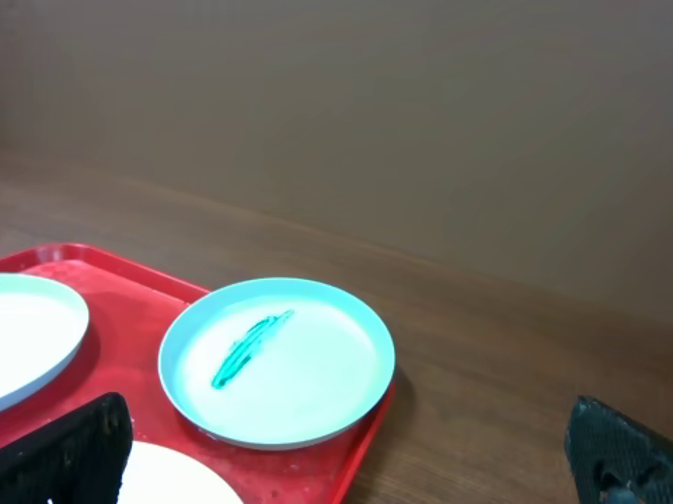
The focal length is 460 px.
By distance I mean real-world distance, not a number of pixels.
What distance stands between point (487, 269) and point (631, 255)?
0.168 meters

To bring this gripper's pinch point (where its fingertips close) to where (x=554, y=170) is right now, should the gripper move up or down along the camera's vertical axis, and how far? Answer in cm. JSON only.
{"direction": "up", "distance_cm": 13.1}

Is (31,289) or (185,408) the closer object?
(185,408)

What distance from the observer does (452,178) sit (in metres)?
0.575

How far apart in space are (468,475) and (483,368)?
4.98 inches

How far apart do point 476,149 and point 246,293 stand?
0.327 metres

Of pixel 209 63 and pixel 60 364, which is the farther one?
pixel 209 63

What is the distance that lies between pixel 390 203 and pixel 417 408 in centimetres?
31.9

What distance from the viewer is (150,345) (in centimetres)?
39.0

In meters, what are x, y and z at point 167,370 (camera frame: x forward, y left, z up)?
(0.341, 0.125, -0.088)

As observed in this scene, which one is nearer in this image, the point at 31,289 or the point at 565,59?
the point at 31,289

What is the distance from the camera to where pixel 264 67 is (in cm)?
61.6

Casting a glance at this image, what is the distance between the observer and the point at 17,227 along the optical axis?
0.560 metres

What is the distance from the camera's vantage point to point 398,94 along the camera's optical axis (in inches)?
22.14

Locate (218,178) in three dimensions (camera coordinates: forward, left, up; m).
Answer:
(0.710, 0.183, 0.114)

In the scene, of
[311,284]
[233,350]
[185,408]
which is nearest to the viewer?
[185,408]

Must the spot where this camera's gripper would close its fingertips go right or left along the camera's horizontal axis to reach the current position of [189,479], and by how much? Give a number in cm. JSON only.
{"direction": "left", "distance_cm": 8.7}

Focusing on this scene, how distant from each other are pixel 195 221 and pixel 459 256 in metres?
0.366

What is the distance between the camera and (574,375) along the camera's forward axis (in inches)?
16.83

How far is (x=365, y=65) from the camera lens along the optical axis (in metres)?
0.564

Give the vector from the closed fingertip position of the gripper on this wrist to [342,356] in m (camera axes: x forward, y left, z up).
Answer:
(0.294, -0.003, -0.054)

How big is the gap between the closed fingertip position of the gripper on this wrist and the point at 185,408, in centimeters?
26.1

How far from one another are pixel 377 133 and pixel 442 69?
0.364ft

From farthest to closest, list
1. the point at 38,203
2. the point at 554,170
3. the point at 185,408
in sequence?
the point at 38,203 > the point at 554,170 > the point at 185,408

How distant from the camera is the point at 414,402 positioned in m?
0.370

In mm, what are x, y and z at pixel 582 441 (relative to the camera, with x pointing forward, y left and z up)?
(88, -49, -38)

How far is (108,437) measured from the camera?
0.287 feet
